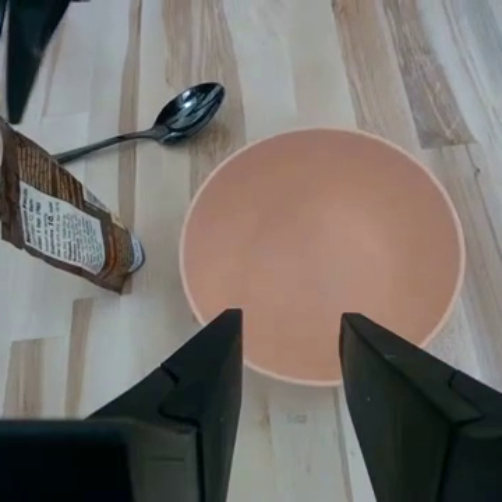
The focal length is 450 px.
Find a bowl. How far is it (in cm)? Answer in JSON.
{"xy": [321, 237], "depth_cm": 30.4}
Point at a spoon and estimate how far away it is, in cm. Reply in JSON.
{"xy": [187, 113], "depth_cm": 34.9}
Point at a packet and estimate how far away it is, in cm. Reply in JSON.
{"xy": [60, 225], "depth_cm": 25.5}
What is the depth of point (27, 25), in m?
0.21
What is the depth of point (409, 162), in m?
0.25
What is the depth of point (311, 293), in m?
0.29
